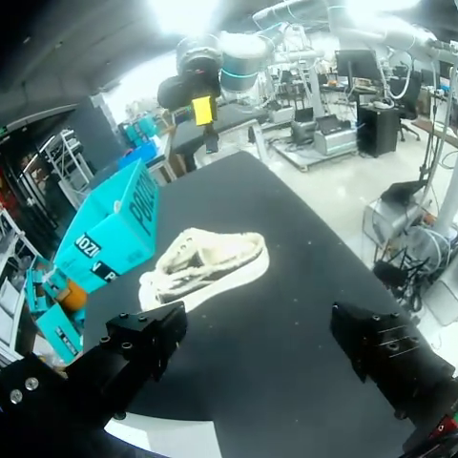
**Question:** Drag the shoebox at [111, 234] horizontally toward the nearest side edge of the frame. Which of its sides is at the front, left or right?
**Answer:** left

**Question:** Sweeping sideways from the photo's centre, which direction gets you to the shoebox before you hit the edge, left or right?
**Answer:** left

